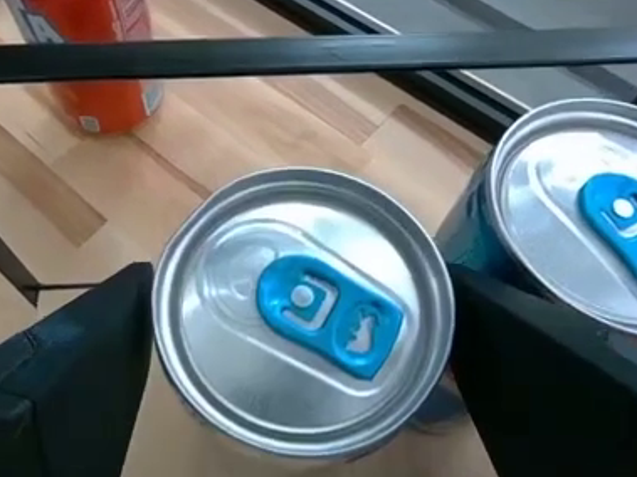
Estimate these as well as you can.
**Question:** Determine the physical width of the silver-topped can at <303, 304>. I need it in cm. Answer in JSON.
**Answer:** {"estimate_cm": 5}

